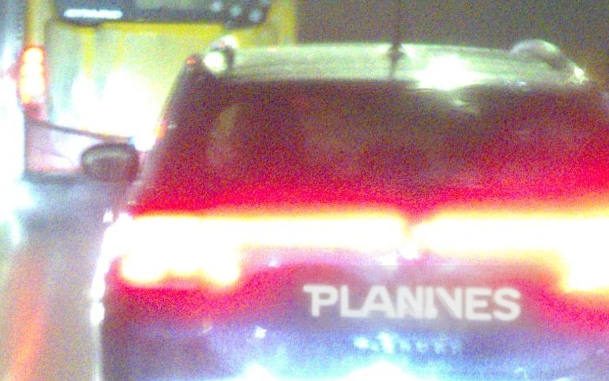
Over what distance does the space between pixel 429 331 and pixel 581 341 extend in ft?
1.27

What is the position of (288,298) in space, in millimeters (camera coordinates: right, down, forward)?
(-41, 265, 6332)

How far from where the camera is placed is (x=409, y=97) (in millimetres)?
6551

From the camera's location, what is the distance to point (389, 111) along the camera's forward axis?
6396 millimetres

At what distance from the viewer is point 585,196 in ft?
20.9

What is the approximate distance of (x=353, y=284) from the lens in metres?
6.33

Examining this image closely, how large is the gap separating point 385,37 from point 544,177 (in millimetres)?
533

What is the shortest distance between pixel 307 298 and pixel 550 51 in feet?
3.24

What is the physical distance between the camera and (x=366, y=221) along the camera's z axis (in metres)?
6.34

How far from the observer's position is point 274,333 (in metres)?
6.22

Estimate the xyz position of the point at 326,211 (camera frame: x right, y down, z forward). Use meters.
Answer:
(0.05, 0.05, 6.34)

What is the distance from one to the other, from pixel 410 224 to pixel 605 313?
54cm

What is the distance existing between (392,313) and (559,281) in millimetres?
441

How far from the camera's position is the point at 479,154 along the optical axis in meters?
6.34

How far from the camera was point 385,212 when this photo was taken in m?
6.37

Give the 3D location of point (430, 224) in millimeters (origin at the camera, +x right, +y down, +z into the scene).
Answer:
(312, 84, 6300)

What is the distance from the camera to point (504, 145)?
20.9 feet

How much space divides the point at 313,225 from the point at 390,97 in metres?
0.44
